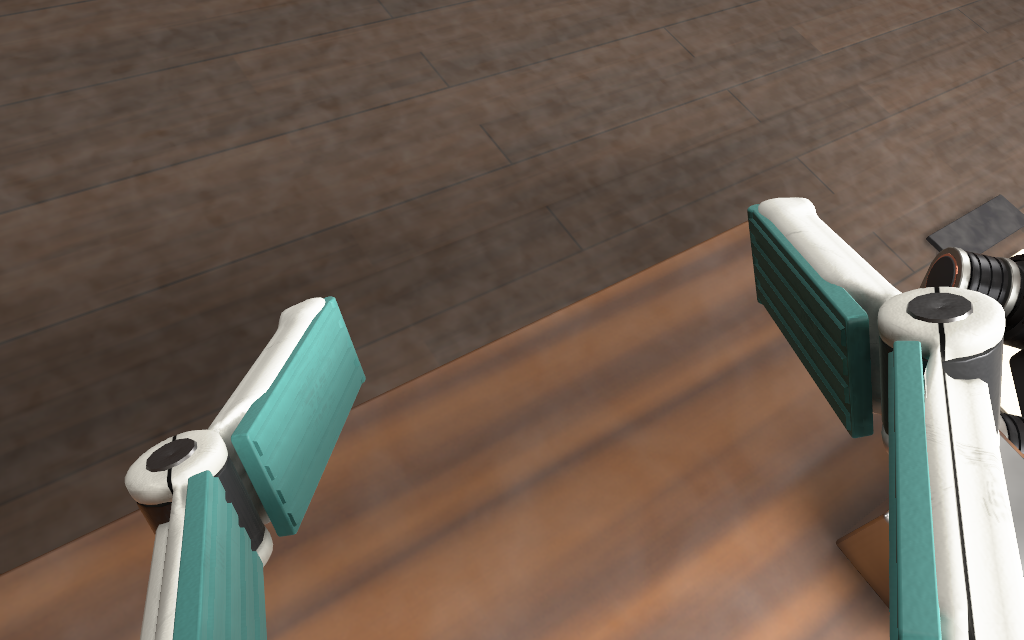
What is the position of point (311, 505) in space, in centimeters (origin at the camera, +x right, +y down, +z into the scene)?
(-8.5, 7.8, 32.2)

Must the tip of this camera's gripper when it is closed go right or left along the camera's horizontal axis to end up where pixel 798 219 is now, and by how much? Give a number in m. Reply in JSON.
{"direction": "right", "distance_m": 0.052}

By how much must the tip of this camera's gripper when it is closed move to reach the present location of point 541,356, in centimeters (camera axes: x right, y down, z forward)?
(0.8, 1.8, 21.4)

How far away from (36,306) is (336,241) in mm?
464

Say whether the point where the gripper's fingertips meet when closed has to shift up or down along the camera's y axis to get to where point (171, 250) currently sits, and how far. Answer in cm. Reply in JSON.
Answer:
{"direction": "up", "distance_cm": 11.5}

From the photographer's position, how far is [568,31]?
1.806 meters

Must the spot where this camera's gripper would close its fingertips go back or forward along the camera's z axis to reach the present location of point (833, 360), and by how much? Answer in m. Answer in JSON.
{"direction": "back", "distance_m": 0.043}

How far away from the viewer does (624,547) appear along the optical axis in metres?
0.340

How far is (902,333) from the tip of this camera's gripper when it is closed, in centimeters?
7.8

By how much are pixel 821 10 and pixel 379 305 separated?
62.31 inches

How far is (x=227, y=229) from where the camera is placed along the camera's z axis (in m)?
1.299

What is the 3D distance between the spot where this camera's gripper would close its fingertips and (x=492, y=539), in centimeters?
18.4

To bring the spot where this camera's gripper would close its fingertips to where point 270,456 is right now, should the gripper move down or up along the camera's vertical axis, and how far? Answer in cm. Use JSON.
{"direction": "down", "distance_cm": 2.5}

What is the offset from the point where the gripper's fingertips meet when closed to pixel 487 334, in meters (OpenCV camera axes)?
(-0.049, 0.024, 1.118)

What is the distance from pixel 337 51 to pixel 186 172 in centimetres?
44.8

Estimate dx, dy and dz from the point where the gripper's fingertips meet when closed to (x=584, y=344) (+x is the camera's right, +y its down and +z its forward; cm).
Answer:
(3.0, 1.2, 22.4)

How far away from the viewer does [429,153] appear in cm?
149.4

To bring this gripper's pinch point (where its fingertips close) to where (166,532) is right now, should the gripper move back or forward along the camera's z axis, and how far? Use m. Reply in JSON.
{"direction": "back", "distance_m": 0.048}

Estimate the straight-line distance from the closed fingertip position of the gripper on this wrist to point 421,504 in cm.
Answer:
18.4

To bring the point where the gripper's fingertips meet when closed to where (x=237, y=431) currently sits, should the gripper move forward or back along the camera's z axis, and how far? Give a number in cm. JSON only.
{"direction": "back", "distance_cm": 3.6}
